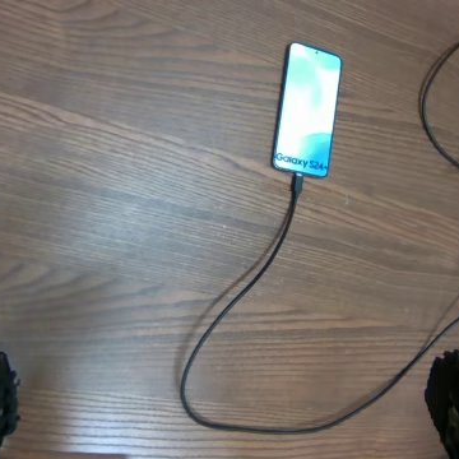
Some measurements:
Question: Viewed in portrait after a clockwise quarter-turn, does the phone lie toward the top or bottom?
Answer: bottom

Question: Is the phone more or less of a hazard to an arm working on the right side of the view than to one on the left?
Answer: more

